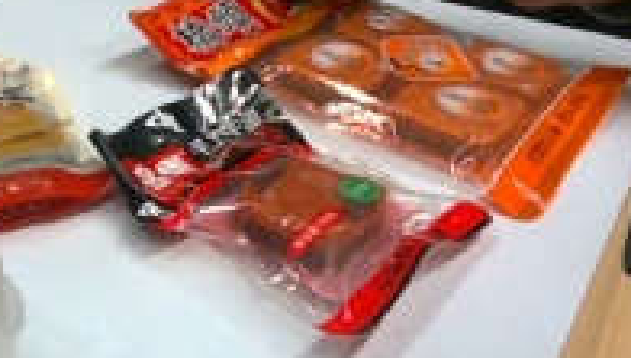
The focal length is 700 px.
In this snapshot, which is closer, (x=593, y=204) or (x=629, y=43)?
(x=593, y=204)

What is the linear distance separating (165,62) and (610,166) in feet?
0.869

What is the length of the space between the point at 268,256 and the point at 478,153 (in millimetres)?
135

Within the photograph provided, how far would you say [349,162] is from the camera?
1.169 ft

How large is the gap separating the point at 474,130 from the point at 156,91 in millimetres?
181

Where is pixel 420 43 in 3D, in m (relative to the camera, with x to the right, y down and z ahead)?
(0.063, -0.084, 0.438)

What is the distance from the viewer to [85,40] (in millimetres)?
464

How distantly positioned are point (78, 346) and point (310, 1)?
31.5 centimetres

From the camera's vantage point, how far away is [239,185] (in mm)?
298

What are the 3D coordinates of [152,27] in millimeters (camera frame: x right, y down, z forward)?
(-103, -96, 427)

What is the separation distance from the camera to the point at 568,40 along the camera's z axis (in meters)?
0.549

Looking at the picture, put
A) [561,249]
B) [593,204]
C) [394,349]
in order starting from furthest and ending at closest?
1. [593,204]
2. [561,249]
3. [394,349]

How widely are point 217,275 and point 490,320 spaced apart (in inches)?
4.07

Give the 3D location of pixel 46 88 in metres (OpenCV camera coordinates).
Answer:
(-0.151, -0.050, 0.374)

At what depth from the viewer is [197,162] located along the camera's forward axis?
0.327 meters

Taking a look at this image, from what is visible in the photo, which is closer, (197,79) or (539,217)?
(539,217)

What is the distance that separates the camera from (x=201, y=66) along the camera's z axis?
42.0 centimetres

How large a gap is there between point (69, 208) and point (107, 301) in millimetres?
57

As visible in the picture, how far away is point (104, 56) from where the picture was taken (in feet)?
1.462

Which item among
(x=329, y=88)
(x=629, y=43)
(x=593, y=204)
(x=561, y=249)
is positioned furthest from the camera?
(x=629, y=43)

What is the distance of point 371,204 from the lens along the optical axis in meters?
0.288

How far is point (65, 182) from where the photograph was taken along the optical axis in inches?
11.56
